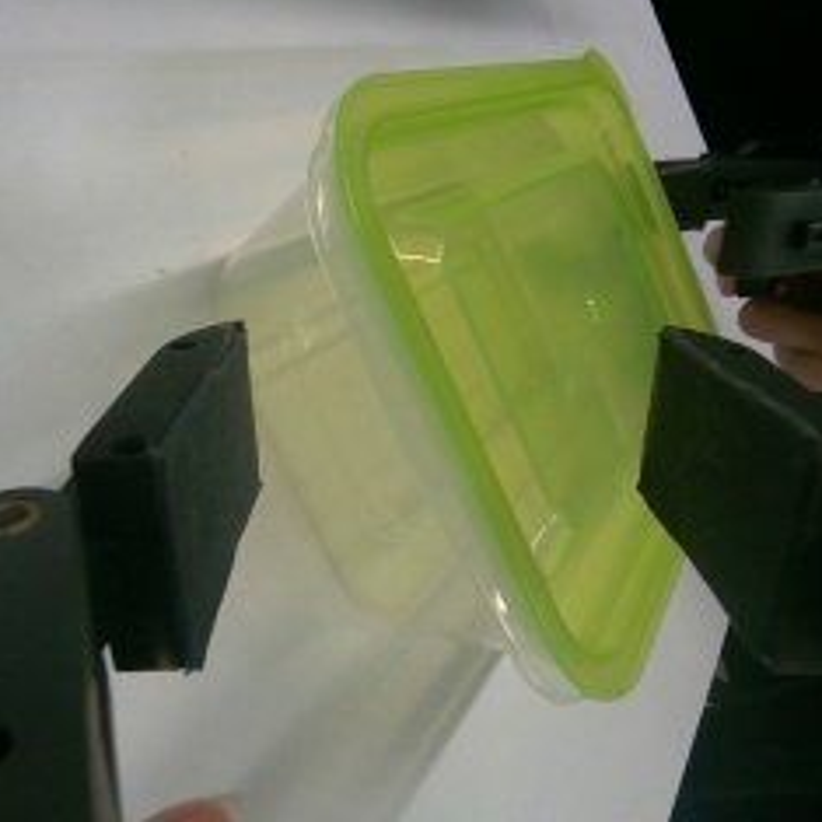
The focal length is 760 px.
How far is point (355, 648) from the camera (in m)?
0.151
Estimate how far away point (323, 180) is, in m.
0.103
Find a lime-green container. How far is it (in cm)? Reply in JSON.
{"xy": [421, 358], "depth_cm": 10.7}
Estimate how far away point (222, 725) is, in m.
0.123
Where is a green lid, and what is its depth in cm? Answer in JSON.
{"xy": [498, 183], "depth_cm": 15.4}
